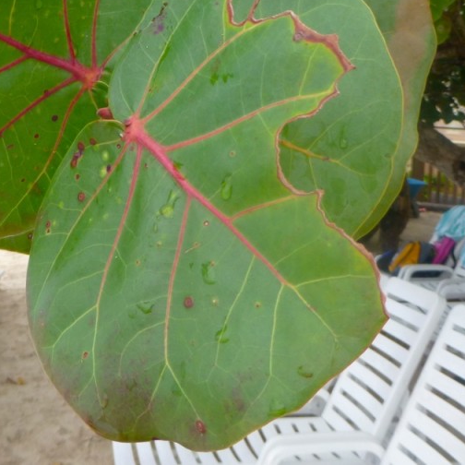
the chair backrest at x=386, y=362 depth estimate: 4.05 metres.
